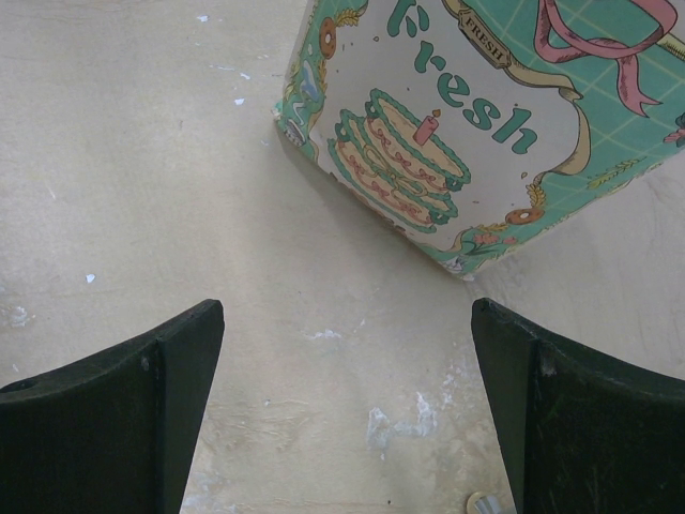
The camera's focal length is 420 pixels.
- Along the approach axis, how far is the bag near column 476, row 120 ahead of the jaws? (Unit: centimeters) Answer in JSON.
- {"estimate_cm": 8.6}
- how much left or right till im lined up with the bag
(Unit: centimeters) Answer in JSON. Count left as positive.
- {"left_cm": -5.8}
